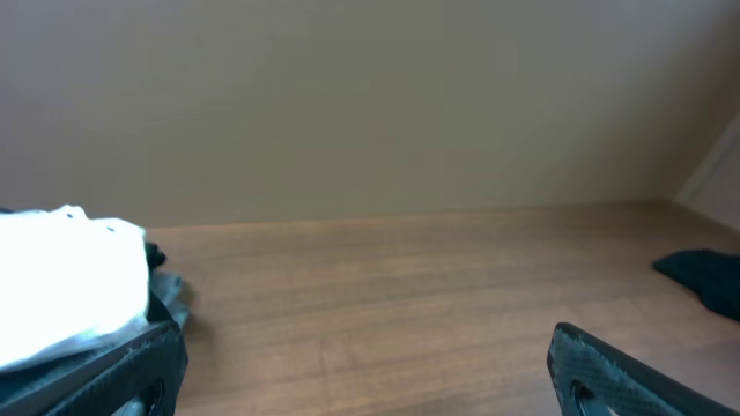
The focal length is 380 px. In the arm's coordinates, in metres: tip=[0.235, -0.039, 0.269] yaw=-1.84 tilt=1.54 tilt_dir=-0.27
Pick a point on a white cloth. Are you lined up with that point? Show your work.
White cloth: at (73, 255)
Where the gripper would land, going straight down: below the picture
Offset right in the picture ≈ -0.247 m
Offset up in the picture ≈ 0.195 m
Picture right, in the arm's axes = (cos(yaw), sin(yaw)) = (cos(-1.84), sin(-1.84)) = (-0.266, -0.964)
Picture up, in the arm's axes = (-sin(yaw), cos(yaw)) = (0.964, -0.266)
Move = offset right × picture right + offset up × picture up = -0.247 × (-0.266, -0.964) + 0.195 × (0.964, -0.266) = (0.254, 0.186) m
Goal = tip + move = (0.235, -0.039) + (0.254, 0.186) = (0.489, 0.147) m
Length of the move = √(0.254² + 0.186²) = 0.315 m
Lined up (within 0.02 m)? 0.315 ≥ 0.02, so no
